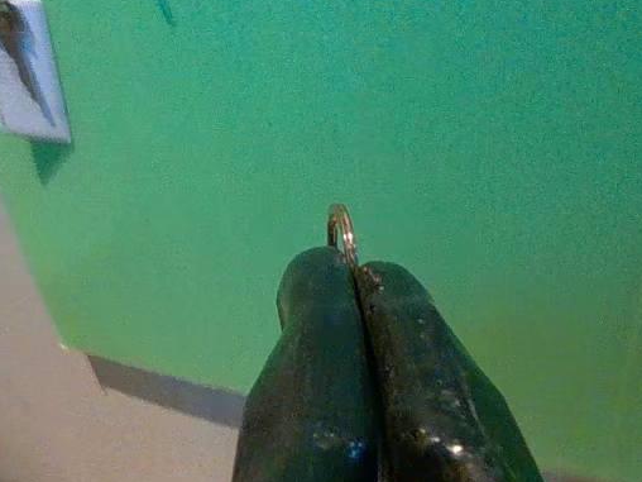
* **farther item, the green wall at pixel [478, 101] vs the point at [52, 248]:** point at [52, 248]
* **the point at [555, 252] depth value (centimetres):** 21.7
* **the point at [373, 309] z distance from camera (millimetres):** 77
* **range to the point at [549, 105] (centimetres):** 19.3
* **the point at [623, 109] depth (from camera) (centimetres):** 18.3
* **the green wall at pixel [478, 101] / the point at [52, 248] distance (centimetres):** 30.6
